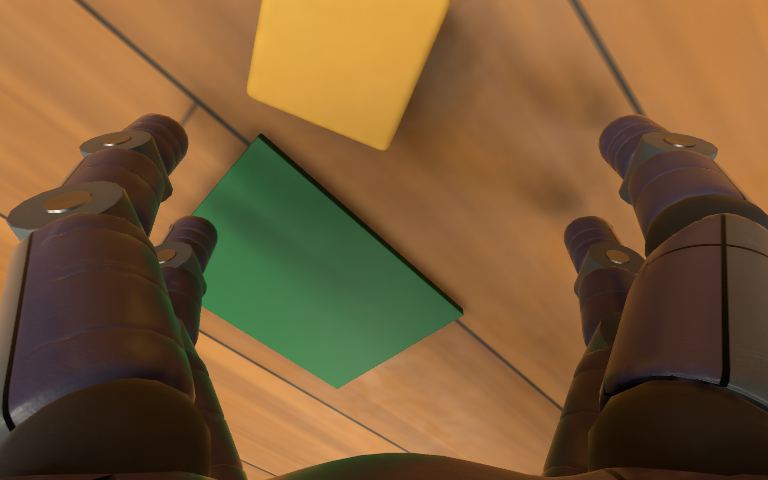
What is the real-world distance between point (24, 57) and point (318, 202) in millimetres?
141

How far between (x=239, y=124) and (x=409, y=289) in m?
0.127

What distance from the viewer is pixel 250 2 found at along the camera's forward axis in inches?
5.69

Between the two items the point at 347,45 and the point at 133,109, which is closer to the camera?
the point at 347,45

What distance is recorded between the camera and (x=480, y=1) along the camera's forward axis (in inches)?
5.55

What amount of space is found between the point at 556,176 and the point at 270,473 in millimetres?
391

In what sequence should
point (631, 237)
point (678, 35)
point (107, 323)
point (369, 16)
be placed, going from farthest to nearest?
point (631, 237)
point (678, 35)
point (369, 16)
point (107, 323)

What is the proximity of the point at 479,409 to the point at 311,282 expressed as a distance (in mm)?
181

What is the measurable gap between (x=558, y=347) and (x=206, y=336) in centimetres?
24.5

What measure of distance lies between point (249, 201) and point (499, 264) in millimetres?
142

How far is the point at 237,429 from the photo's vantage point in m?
0.329

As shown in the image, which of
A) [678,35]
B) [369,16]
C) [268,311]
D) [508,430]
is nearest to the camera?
[369,16]

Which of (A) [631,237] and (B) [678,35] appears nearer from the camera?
(B) [678,35]

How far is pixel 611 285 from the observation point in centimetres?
12.3

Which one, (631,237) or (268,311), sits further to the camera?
(268,311)

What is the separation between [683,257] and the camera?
0.065 m

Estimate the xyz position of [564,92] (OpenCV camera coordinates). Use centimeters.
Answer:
(7.8, -6.4, 15.8)

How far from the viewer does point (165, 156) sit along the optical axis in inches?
4.80

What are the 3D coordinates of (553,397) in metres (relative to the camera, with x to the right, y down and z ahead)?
(0.130, 0.121, 0.281)

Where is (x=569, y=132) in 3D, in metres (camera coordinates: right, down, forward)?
(0.085, -0.049, 0.167)

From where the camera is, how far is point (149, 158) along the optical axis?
0.366 feet

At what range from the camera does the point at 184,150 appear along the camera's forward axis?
0.137 metres

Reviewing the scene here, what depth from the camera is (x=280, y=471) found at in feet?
1.221
